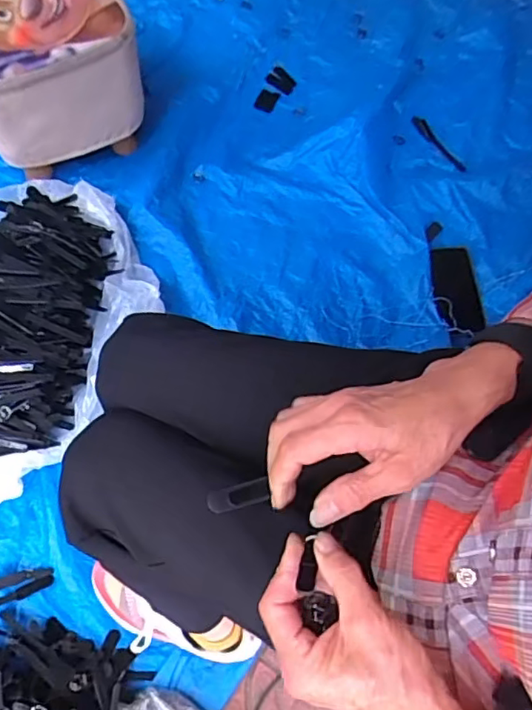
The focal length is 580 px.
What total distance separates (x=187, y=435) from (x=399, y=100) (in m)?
0.92

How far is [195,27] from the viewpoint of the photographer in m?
1.19

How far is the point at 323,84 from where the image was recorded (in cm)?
114.4

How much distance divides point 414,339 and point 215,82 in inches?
25.19

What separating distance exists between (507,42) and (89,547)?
128.9 centimetres

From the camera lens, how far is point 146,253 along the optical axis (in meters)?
0.95

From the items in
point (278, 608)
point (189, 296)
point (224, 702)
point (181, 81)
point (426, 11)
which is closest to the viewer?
point (278, 608)

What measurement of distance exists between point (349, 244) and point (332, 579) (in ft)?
2.53

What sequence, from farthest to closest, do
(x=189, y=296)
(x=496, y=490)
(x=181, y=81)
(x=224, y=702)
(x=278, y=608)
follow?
(x=181, y=81) → (x=189, y=296) → (x=224, y=702) → (x=496, y=490) → (x=278, y=608)

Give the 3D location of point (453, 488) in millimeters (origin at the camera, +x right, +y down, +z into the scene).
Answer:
(132, 94, 418)

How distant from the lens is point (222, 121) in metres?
1.11

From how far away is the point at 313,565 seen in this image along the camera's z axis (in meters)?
0.34

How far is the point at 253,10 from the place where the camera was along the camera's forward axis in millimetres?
1212

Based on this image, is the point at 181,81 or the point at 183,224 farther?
the point at 181,81

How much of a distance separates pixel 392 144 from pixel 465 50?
316 millimetres

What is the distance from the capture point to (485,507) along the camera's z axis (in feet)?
1.27

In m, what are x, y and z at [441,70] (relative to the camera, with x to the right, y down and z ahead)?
(0.353, -0.577, 1.205)

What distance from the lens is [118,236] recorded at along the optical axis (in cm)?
92.3

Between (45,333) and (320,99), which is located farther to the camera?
(320,99)

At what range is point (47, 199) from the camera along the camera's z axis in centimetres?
93.3

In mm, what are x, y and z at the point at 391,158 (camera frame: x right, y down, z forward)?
(232, -365, 1101)

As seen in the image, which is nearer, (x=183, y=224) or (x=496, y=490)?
(x=496, y=490)

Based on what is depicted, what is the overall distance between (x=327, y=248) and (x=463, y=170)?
1.038 feet
